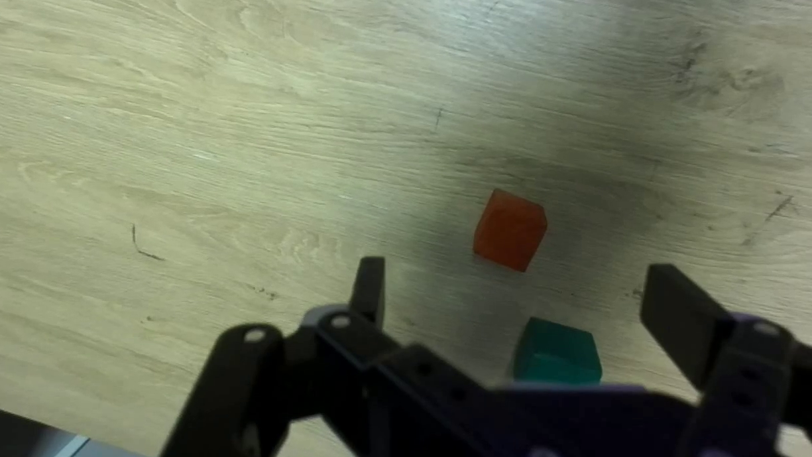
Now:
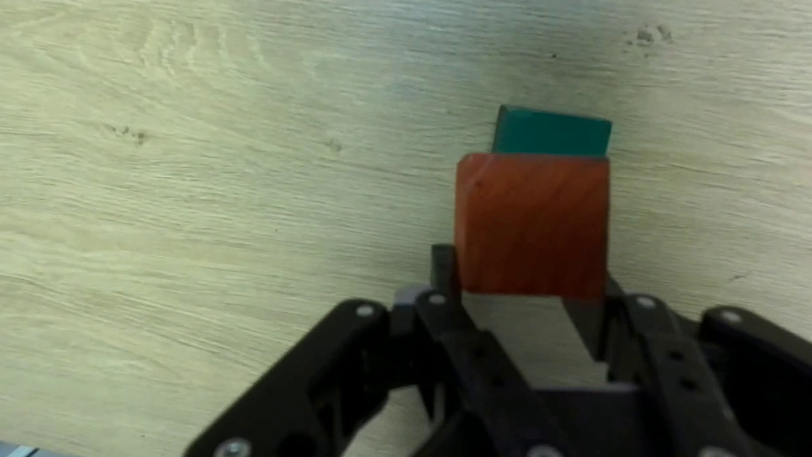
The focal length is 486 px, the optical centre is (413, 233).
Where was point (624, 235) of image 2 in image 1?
hidden
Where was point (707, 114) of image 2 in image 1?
hidden
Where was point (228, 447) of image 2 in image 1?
on the gripper
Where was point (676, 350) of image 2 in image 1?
on the gripper
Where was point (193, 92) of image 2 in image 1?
[312, 276]
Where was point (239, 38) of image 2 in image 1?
[350, 249]
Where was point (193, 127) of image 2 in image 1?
[309, 296]
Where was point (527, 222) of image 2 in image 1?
out of view
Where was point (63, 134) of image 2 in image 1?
[213, 285]
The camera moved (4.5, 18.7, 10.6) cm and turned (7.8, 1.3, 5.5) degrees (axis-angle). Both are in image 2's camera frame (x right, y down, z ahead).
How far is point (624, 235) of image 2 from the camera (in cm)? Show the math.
Same point in image 1: hidden, so can't triangulate
Estimated depth ~ 29.1 cm
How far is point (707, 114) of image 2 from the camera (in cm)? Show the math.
Same point in image 1: hidden, so can't triangulate
Estimated depth ~ 26.7 cm
